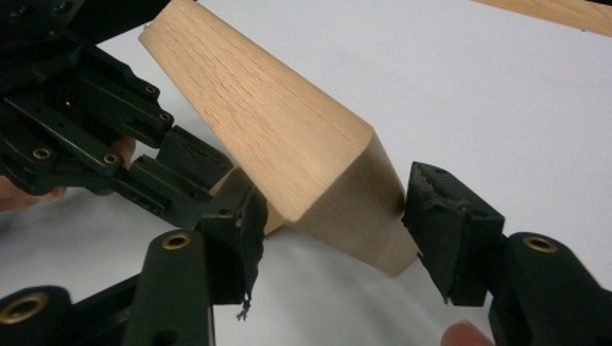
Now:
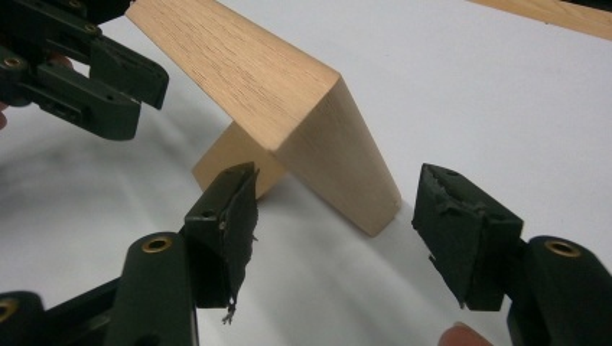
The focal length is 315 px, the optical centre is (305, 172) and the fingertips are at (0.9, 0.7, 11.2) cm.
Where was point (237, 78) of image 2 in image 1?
[253, 125]
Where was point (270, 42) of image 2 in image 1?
[292, 85]
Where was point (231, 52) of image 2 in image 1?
[247, 93]
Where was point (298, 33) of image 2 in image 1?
[314, 42]
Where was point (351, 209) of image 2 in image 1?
[374, 257]
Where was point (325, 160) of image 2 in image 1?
[350, 221]
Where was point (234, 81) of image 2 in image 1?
[250, 129]
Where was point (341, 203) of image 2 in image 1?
[363, 255]
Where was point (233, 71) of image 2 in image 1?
[249, 116]
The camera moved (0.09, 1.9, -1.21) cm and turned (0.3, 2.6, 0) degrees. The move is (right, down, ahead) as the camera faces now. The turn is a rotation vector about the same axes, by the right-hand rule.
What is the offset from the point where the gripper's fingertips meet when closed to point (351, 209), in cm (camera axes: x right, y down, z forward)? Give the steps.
Match in image 1: (374, 257)
Lens distortion: small
Corrected for the turn = (374, 257) rotated by (-0.3, -2.6, 0) degrees = (359, 258)
Shift in y = 258 − 209 = 49 px
Pixels from centre = 258 − 172 = 86 px
Depth = (focal length × move down − pixels from centre × move ahead) / shift = (315 × 1.9 − 86 × (-1.21)) / 49 = (598.5 − (-104.06)) / 49 = 702.56 / 49 = 14.3 cm
Right of the camera = (x − centre x) × depth / focal length = (351 − 305) × 14.3 / 315 = 2.1 cm
Down from the camera = (y − centre y) × depth / focal length = (209 − 172) × 14.3 / 315 = 1.7 cm
From the fingertips = (right, down, depth) − fingertips = (2.1, 1.7, 14.3) − (0.9, 0.7, 11.2) = (1.2, 1.0, 3.1) cm
Would the fingertips close on that exact spot? no
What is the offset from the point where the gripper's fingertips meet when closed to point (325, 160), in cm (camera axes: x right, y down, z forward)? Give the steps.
Match in image 1: (350, 221)
Lens distortion: small
Corrected for the turn = (350, 221) rotated by (-0.3, -2.6, 0) degrees = (336, 222)
Shift in y = 222 − 160 = 62 px
Pixels from centre = 222 − 172 = 50 px
Depth = (focal length × move down − pixels from centre × move ahead) / shift = (315 × 1.9 − 50 × (-1.21)) / 62 = (598.5 − (-60.5)) / 62 = 659 / 62 = 10.6 cm
Right of the camera = (x − centre x) × depth / focal length = (325 − 305) × 10.6 / 315 = 0.7 cm
Down from the camera = (y − centre y) × depth / focal length = (160 − 172) × 10.6 / 315 = -0.4 cm
From the fingertips = (right, down, depth) − fingertips = (0.7, -0.4, 10.6) − (0.9, 0.7, 11.2) = (-0.2, -1.1, -0.6) cm
Would the fingertips close on that exact spot? maybe
